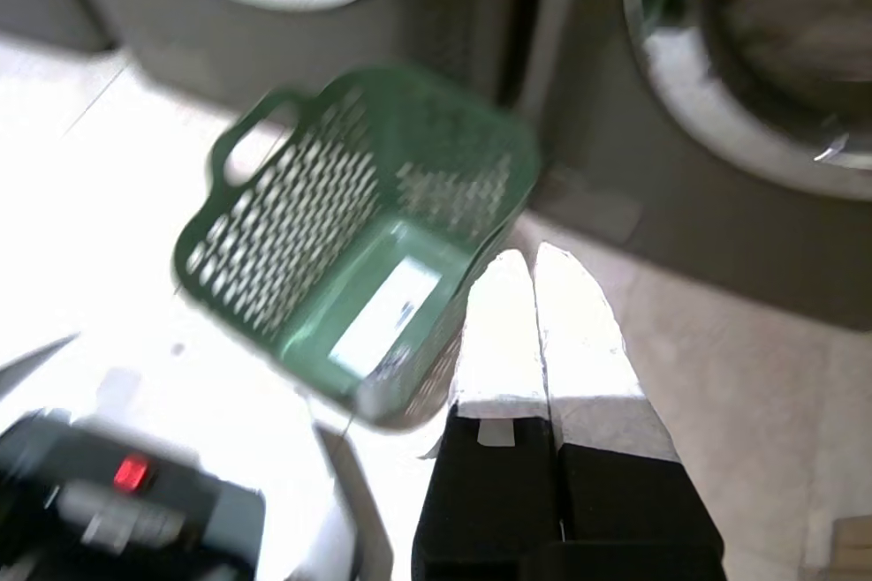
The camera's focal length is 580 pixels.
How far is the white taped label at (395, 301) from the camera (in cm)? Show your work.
Actual size ≈ 20.7 cm
Endpoints: (346, 368), (423, 265)
Size in pixels = sqrt((423 - 346)^2 + (368 - 265)^2) = 129 px
Depth = focal length * actual size / size in pixels = 580 * 20.7 / 129 = 93.1 cm
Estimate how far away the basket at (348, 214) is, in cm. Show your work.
Actual size ≈ 46.1 cm
Endpoints: (268, 355), (429, 75)
Size in pixels = sqrt((429 - 268)^2 + (355 - 75)^2) = 323 px
Depth = focal length * actual size / size in pixels = 580 * 46.1 / 323 = 82.8 cm
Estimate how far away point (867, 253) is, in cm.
76.1
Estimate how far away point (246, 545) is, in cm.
54.1
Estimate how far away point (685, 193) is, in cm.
80.0
